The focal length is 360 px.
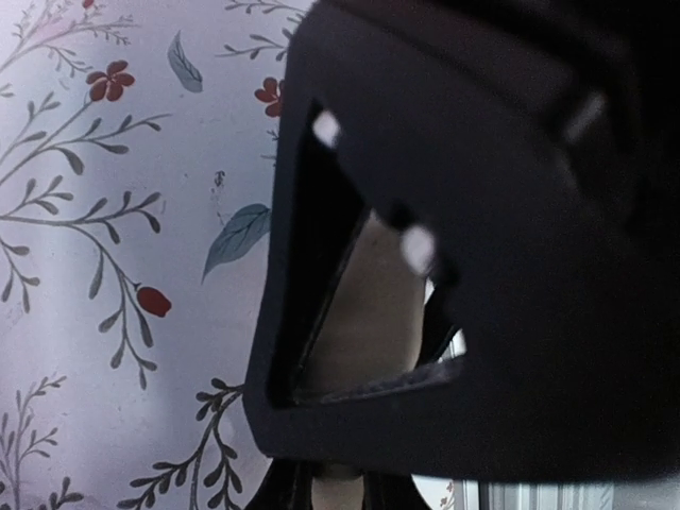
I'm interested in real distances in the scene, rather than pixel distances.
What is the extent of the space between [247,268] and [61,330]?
0.197ft

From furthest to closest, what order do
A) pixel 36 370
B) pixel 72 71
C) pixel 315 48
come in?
pixel 72 71, pixel 36 370, pixel 315 48

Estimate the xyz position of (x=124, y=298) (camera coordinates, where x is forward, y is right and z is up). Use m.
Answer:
(0.090, -0.060, -0.014)

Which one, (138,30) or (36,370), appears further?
(138,30)

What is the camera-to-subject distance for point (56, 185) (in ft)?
0.28

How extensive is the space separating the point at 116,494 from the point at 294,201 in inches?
3.85

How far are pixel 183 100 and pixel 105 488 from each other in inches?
4.96

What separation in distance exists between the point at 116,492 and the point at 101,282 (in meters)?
0.06

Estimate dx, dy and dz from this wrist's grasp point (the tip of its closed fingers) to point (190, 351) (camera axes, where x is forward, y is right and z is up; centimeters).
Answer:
(0.2, -4.2, 2.3)

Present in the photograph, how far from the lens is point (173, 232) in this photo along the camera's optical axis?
0.10 m

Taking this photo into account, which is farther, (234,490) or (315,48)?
(234,490)

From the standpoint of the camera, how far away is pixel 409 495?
0.06m

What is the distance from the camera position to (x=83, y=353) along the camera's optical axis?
81 millimetres

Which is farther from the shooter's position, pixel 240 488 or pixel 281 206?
pixel 240 488

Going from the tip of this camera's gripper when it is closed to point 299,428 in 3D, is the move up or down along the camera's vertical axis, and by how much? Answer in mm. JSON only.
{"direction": "up", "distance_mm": 21}

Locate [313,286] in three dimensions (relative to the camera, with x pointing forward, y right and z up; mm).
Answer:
(64, -4, -7)

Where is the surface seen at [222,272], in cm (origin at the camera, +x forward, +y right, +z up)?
(10.5, -3.4, -0.7)

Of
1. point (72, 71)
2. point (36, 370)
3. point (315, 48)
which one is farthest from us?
point (72, 71)

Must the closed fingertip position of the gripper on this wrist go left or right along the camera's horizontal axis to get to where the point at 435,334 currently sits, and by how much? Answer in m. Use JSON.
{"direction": "right", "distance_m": 0.030}

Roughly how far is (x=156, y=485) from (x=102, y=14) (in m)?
0.17

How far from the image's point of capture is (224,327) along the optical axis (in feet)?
0.33

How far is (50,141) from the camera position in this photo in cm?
8.7

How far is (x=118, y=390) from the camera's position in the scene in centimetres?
8.3

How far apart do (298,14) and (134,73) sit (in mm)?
82

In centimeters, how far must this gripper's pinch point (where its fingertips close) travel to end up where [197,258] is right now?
6.5

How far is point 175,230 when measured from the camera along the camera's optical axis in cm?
10.1

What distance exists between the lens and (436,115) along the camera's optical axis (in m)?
0.03
